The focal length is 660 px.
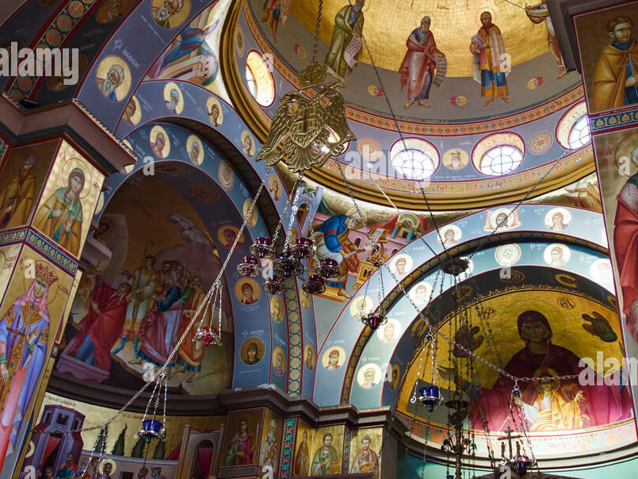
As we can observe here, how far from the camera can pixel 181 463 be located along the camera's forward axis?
13.1 m

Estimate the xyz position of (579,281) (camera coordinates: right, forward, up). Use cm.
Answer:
(546, 1352, -88)

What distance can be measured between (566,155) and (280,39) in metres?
6.46

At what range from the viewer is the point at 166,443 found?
43.2ft

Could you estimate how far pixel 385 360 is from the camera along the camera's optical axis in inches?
559

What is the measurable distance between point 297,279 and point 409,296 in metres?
2.46

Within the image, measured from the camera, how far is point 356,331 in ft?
47.2

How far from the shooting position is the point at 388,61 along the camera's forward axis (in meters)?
15.0

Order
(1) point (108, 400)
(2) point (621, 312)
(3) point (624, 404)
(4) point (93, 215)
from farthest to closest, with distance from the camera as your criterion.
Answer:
(3) point (624, 404) → (1) point (108, 400) → (4) point (93, 215) → (2) point (621, 312)

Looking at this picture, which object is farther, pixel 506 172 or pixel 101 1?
pixel 506 172

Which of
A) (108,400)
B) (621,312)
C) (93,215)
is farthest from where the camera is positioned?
(108,400)

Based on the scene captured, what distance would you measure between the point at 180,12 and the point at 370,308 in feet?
25.4

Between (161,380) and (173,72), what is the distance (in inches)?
223

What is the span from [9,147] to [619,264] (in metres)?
6.91

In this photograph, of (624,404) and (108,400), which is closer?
(108,400)

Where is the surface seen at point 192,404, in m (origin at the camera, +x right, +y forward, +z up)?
(-2.42, 13.42, -3.19)

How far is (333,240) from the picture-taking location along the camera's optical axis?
47.3 feet

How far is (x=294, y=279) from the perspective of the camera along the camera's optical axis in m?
14.1

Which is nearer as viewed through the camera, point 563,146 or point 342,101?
point 342,101

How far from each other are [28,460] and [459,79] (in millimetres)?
11175

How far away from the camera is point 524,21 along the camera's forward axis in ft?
46.0

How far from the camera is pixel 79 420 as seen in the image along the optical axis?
12.1m

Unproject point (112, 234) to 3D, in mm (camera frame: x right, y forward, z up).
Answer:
(-3969, 13372, 117)
